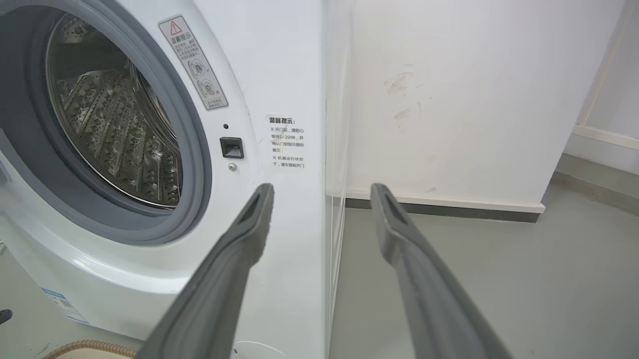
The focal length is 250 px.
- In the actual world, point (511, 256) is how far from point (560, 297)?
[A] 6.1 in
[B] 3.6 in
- A
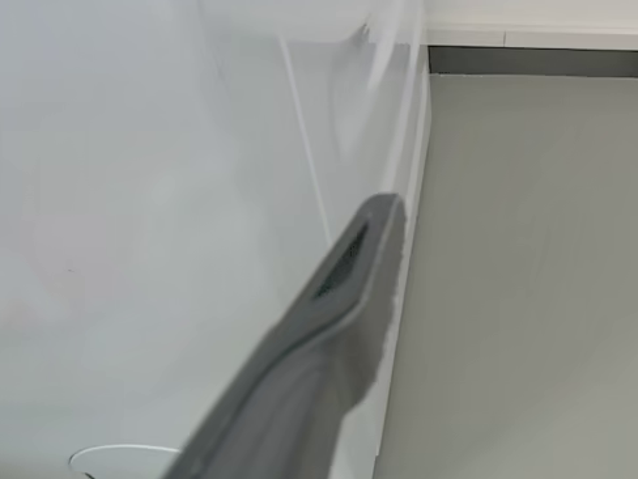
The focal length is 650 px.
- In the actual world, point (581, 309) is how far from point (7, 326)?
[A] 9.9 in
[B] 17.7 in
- B
